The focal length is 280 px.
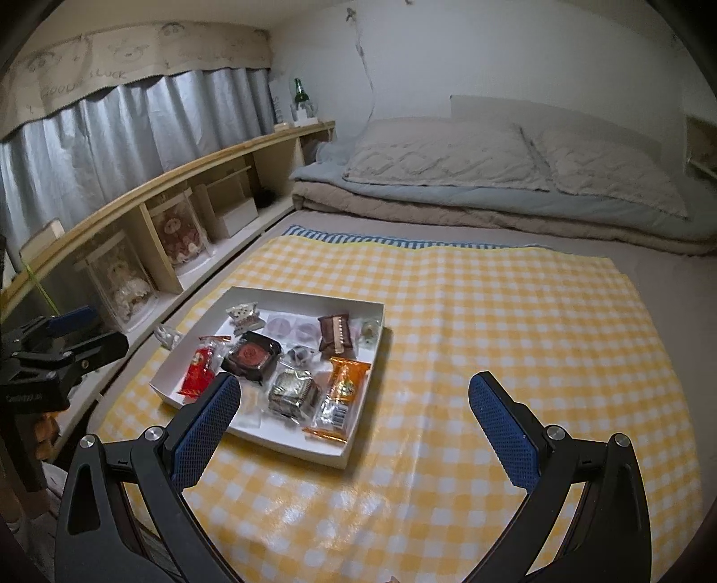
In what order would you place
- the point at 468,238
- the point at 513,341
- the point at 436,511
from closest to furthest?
1. the point at 436,511
2. the point at 513,341
3. the point at 468,238

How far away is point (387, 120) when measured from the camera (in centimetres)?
101.5

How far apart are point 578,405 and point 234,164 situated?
1.204 meters

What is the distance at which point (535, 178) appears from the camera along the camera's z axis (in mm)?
692

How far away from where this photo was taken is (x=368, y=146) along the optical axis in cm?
92.0

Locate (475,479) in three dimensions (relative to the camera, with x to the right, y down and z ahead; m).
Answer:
(0.138, 0.208, 0.237)

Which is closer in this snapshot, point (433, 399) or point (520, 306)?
point (433, 399)

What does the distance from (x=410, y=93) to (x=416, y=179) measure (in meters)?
0.526

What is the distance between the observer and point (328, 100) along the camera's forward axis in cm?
108.6

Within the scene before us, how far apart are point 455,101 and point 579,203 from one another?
0.675m

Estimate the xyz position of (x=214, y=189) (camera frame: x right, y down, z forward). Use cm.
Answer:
(-45.2, -34.6, 78.5)

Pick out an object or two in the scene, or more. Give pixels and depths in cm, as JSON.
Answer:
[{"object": "brown packet", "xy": [334, 334], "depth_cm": 43.8}, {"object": "red disc", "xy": [251, 354], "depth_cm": 39.5}, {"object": "crumpled silver wrapper", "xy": [168, 337], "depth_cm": 44.3}, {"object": "shallow white tray", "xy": [251, 435], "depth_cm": 27.2}, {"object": "orange packet", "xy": [343, 395], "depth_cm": 33.4}, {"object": "yellow checked cloth", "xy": [516, 323], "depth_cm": 41.8}]

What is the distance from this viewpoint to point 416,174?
2.717 feet

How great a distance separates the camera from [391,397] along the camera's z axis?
35.6 centimetres

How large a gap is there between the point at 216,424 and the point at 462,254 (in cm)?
61.7

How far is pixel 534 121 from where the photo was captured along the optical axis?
0.811 meters

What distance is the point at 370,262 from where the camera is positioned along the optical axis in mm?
637

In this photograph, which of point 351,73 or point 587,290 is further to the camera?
point 351,73
